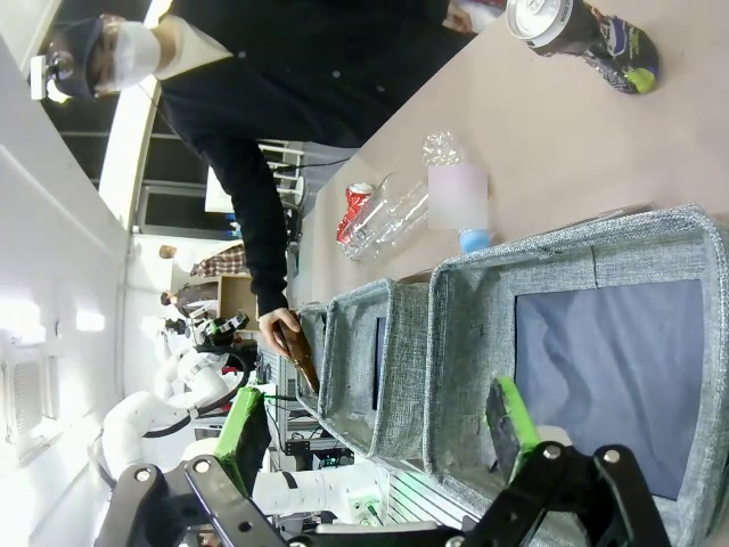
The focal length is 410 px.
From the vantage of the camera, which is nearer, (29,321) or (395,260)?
(395,260)

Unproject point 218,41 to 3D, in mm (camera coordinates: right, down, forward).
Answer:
(-264, -429, 623)

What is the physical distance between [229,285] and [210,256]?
2279mm

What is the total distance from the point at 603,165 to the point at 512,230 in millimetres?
132

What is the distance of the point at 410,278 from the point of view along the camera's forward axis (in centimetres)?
61.0

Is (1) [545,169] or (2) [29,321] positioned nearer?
(1) [545,169]

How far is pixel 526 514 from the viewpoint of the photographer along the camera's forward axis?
0.082m

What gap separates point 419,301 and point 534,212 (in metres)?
0.170

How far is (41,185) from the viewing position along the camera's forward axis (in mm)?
2411

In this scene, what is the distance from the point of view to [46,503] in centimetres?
205.2

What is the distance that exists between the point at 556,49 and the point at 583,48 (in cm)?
2.5

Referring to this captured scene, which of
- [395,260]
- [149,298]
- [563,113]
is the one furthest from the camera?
[149,298]

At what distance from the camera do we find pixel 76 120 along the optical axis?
411.7cm

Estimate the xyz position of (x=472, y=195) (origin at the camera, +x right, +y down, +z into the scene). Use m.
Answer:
(0.132, -0.106, 0.495)

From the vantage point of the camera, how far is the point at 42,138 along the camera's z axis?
2310 mm

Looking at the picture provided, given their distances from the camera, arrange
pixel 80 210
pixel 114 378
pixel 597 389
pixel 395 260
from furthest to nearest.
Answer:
pixel 114 378, pixel 80 210, pixel 395 260, pixel 597 389

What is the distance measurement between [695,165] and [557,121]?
16.1 centimetres

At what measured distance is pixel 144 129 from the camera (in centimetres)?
492.0

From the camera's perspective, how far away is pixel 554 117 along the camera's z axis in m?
0.359

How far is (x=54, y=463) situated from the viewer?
2364 mm

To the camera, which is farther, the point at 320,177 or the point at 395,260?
the point at 320,177

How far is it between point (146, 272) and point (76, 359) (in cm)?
209.6

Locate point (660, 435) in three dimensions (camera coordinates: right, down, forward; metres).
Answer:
(0.213, 0.112, 0.231)
